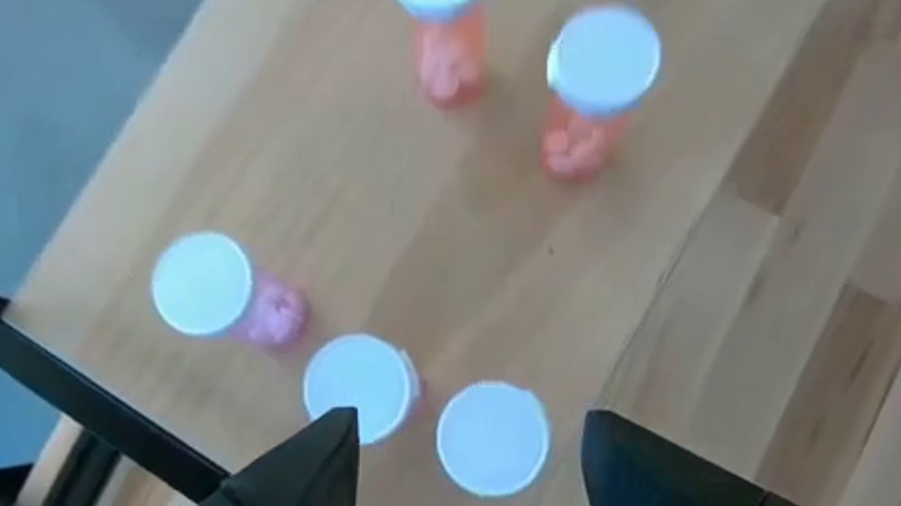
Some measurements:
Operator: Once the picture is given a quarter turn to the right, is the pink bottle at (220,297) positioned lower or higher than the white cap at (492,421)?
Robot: higher
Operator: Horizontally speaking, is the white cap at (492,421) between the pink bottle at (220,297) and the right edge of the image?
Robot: yes
